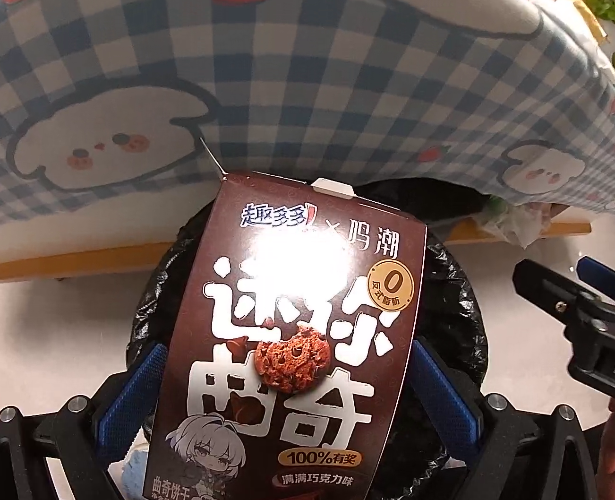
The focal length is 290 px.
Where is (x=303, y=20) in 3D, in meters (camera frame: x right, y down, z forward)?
(0.000, -0.080, 0.078)

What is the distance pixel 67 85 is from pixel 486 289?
691mm

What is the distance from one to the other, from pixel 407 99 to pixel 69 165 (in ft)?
0.580

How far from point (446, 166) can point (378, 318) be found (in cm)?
14.7

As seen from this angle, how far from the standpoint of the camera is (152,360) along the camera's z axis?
8.9cm

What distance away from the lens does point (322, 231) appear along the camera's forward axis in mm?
114

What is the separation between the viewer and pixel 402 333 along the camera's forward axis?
0.105m

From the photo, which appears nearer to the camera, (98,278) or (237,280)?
(237,280)

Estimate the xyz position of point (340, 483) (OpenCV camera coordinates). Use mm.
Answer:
(14, 87, 82)

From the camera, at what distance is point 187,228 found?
208mm

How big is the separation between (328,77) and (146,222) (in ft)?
0.576

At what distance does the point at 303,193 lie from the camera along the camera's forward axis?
11.8 cm

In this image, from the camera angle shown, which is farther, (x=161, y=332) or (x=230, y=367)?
(x=161, y=332)

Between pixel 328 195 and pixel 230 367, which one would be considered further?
pixel 328 195

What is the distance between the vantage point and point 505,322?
524mm

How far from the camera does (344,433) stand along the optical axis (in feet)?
0.295

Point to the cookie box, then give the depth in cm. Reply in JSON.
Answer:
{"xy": [288, 342], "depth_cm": 10.0}

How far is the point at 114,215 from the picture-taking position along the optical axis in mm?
175
